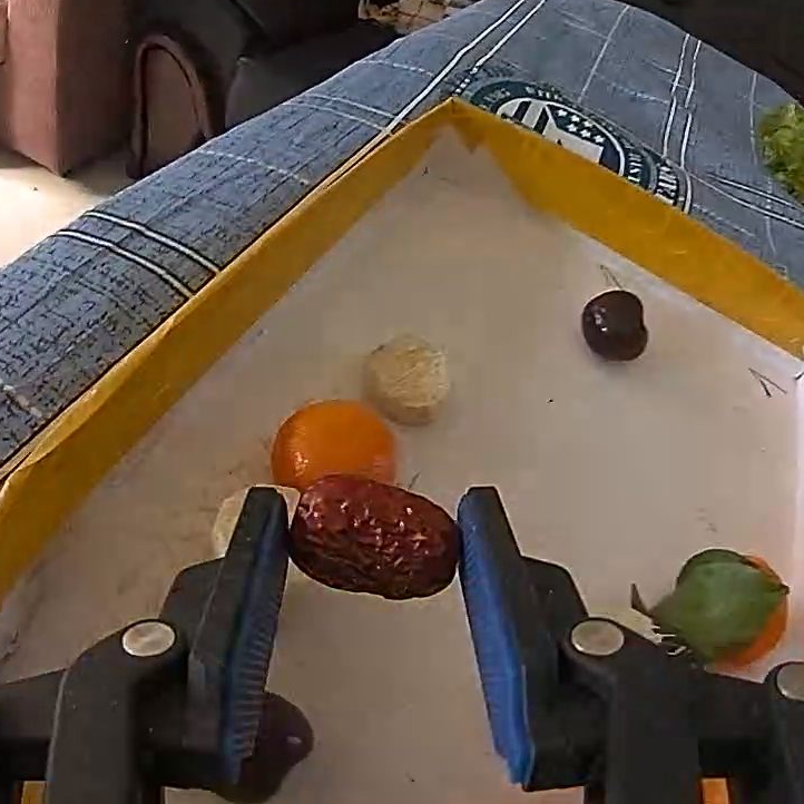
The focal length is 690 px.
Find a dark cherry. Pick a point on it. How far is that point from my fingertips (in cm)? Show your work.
Where the fingertips would meet: pixel (371, 506), depth ≈ 13.1 cm
Dark cherry: pixel (614, 323), depth ≈ 25.9 cm
Forward = object depth − fingertip depth = 25.9 − 13.1 = 12.8 cm
Right of the fingertips ≈ 9.5 cm
Down from the fingertips ≈ -3.6 cm
Total distance = √(forward² + right² + down²) = √(12.8² + 9.5² + (-3.6)²) = 16.3 cm
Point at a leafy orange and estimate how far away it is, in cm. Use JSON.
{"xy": [728, 607], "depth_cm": 16.7}
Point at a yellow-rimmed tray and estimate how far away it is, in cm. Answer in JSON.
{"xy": [667, 232], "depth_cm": 29.8}
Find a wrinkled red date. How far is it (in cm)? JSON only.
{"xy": [374, 551], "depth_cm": 10.6}
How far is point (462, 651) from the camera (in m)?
0.17
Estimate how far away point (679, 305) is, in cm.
30.5
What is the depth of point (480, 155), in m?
0.32
